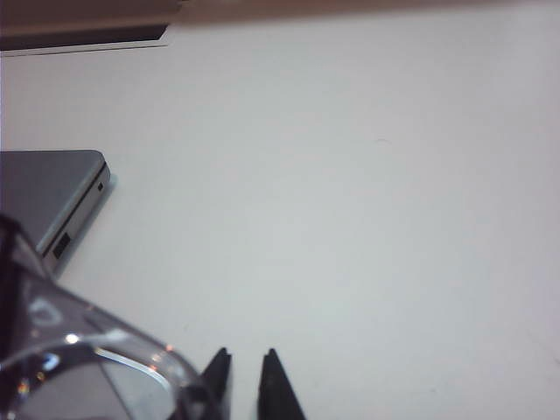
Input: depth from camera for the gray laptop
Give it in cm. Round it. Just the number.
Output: 21
